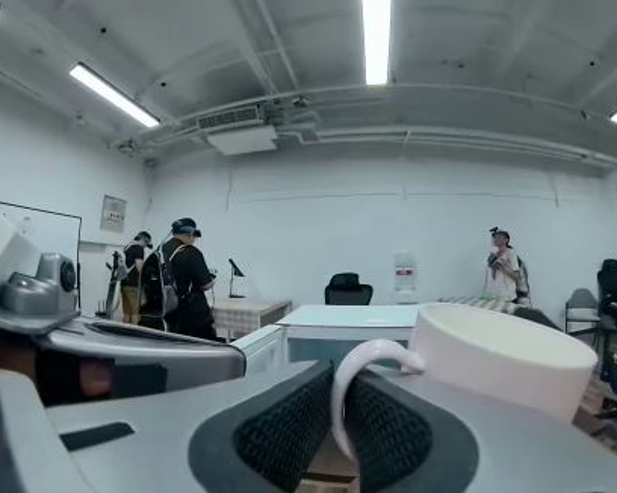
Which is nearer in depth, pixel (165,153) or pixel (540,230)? pixel (540,230)
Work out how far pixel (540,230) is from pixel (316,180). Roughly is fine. 3.3 metres
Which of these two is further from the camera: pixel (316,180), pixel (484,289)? pixel (316,180)
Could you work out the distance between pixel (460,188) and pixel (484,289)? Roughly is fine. 1.4 metres
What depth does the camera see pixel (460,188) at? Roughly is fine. 2.6 metres
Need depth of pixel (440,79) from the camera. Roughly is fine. 2.4 metres
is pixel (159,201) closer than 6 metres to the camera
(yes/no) yes
